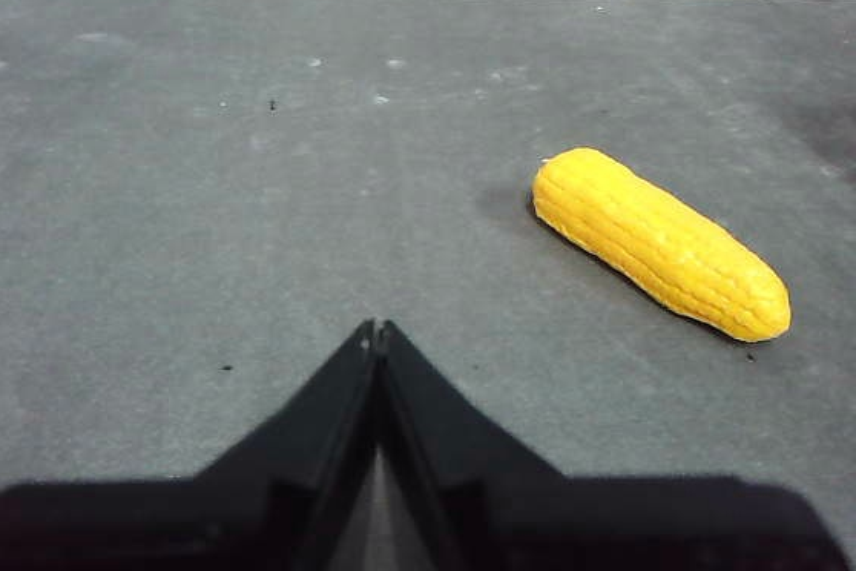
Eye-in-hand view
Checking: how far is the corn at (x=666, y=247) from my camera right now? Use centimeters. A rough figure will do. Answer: 31 cm.
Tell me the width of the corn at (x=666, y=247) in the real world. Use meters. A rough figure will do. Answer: 0.04 m.
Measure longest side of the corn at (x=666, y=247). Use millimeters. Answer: 130 mm.
